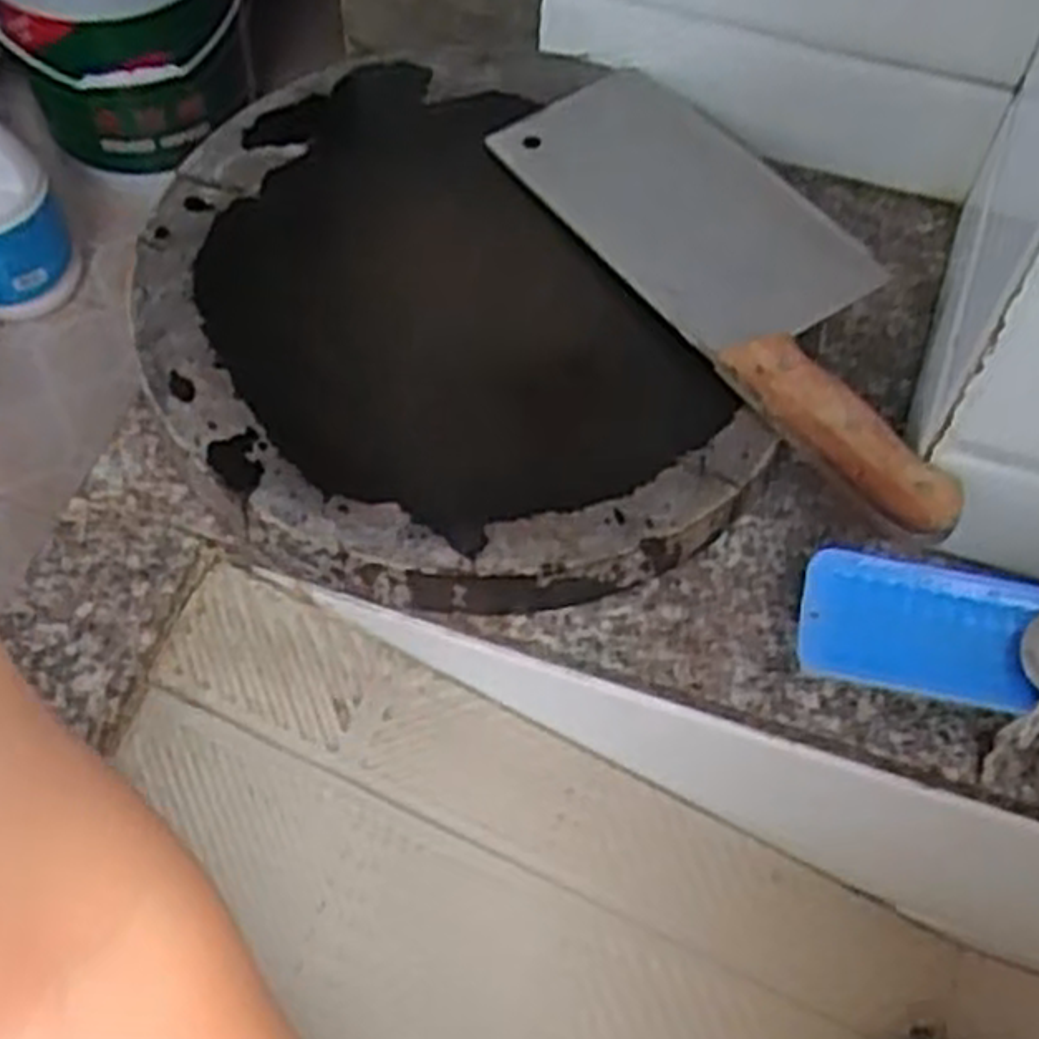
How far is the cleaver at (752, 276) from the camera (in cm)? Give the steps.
Endpoints: (547, 104), (963, 508)
True size ≈ 27.2 cm
Apparent size = √((963 − 547)² + (508 − 104)²) = 580 px
Focal length ≈ 1230 px
Depth = focal length × true size ÷ apparent size = 1230 × 27.2 ÷ 580 = 57.7 cm
